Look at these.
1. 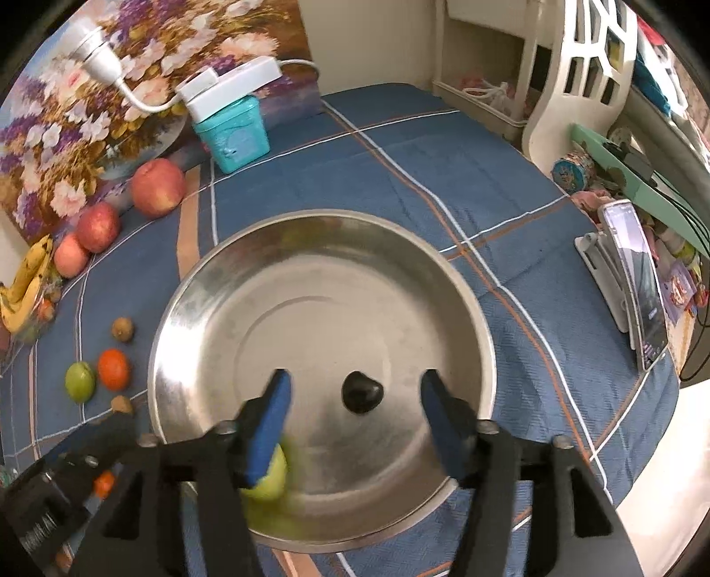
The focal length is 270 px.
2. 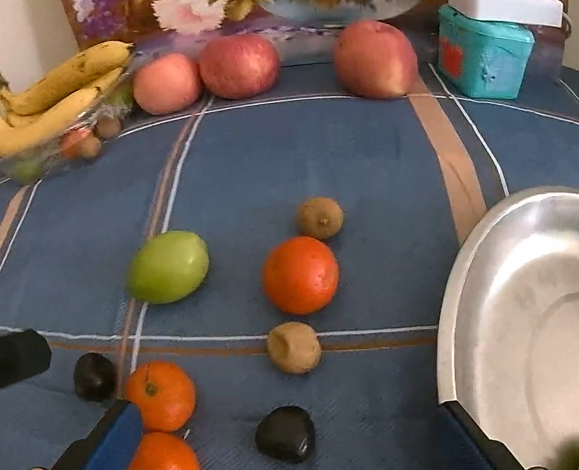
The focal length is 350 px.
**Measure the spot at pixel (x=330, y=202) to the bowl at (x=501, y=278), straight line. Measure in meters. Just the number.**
0.10

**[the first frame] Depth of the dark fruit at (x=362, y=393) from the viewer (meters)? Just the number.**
0.15

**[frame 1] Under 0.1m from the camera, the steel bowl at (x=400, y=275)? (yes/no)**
No.

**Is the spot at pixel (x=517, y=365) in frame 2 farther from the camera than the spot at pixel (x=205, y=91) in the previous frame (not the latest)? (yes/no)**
No.

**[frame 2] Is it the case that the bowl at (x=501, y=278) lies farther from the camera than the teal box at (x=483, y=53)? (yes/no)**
No.

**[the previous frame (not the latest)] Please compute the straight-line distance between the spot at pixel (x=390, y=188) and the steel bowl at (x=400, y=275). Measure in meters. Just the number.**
0.10

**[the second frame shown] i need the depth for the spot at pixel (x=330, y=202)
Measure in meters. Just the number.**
0.19

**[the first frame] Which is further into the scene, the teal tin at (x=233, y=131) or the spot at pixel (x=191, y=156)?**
spot at pixel (x=191, y=156)

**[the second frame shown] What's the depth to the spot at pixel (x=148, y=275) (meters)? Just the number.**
0.17

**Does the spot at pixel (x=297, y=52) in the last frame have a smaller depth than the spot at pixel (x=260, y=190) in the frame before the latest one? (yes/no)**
No.

